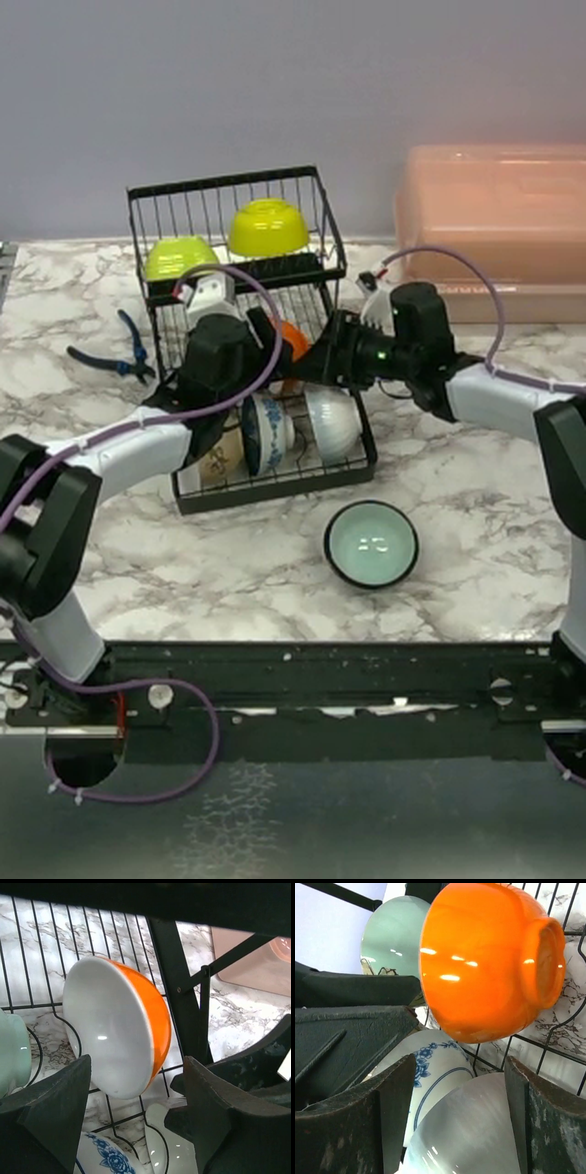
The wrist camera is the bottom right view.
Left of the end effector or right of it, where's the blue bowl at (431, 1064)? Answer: left
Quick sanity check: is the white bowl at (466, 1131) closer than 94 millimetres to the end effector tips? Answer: yep
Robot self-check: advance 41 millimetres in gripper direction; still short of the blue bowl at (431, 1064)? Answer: nope
